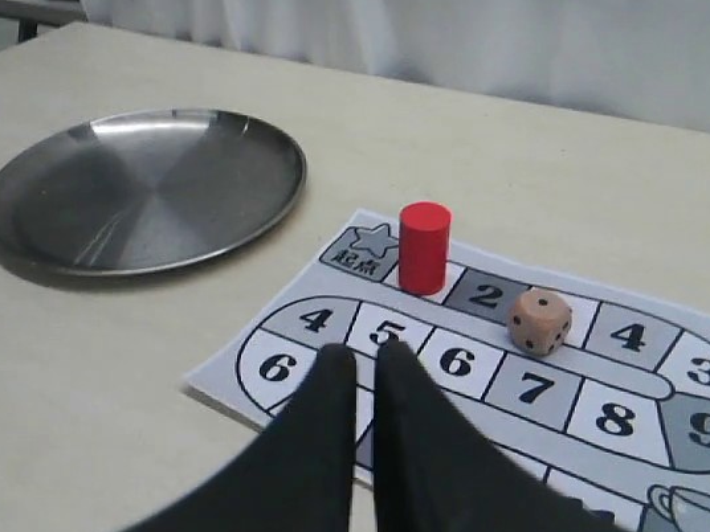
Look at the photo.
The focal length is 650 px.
**Please compute the straight-line distance between the spot at pixel (x=653, y=78) and the spot at pixel (x=380, y=8).
A: 12in
B: 18in**
A: 12in

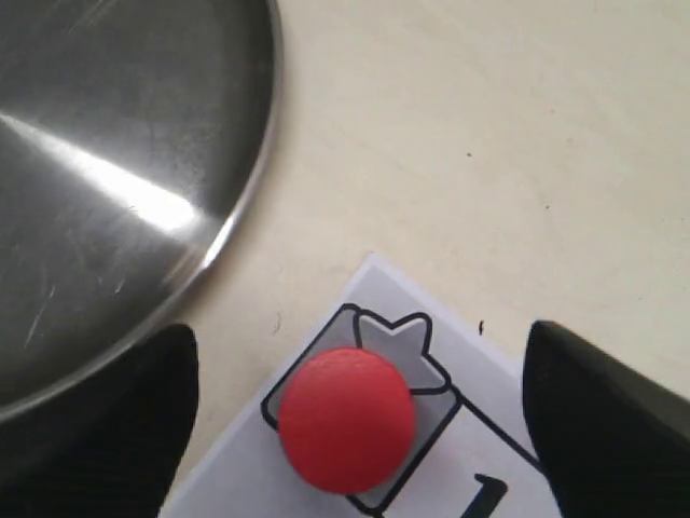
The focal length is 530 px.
**Please compute the straight-line distance between the spot at pixel (x=494, y=430) and the spot at pixel (x=196, y=75).
A: 4in
B: 7in**
B: 7in

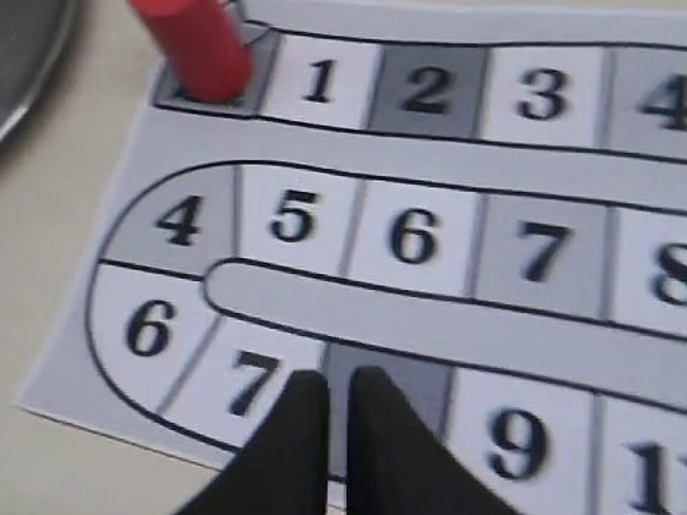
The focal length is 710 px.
**Please compute the straight-line distance between the spot at pixel (x=360, y=188) and the spot at pixel (x=530, y=505).
A: 2in
B: 3in
C: 9in
D: 5in**
D: 5in

